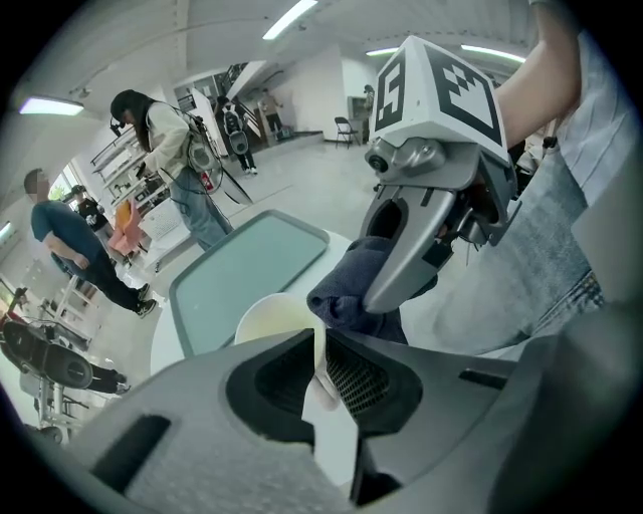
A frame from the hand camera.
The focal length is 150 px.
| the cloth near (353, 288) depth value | 124 millimeters |
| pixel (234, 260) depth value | 313 millimeters |
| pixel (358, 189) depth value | 1984 millimeters |
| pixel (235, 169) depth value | 3081 millimeters |
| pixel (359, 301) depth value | 122 millimeters |
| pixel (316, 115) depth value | 3451 millimeters |
